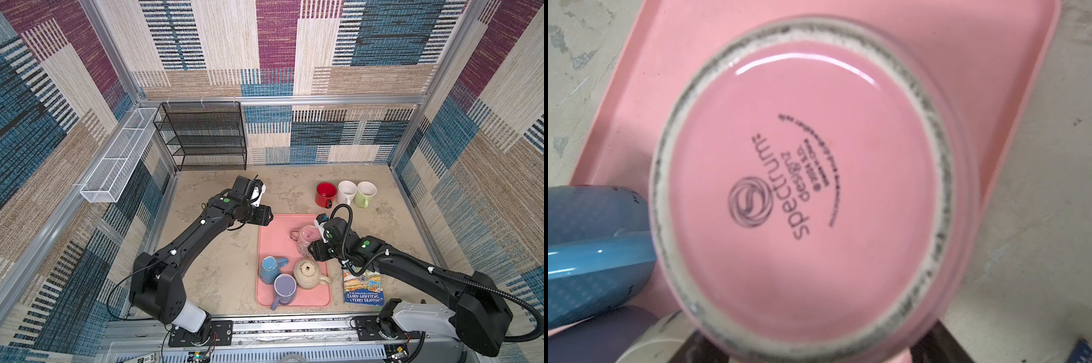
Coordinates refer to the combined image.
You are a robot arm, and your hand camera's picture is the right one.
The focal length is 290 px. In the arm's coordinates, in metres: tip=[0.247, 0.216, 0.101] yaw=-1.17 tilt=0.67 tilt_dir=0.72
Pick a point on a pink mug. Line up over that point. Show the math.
Pink mug: at (806, 181)
Where the gripper would land: (818, 324)
Gap right in the image ≈ 0.005 m (measured parallel to the ground, though from here the point appears left of the landing spot)
Gap up in the image ≈ 0.040 m
Image right, in the arm's axes = (cos(yaw), sin(yaw)) = (cos(-1.17), sin(-1.17)) = (0.390, -0.921)
Image up, in the arm's axes = (-sin(yaw), cos(yaw)) = (0.921, 0.390)
Move = gap right × image right + gap up × image up = 0.005 × (0.390, -0.921) + 0.040 × (0.921, 0.390) = (0.039, 0.011) m
Target = tip + move = (0.247, 0.216) + (0.039, 0.011) = (0.286, 0.227) m
Distance to move = √(0.039² + 0.011²) = 0.041 m
Lined up already (within 0.02 m)? 0.041 ≥ 0.02, so no
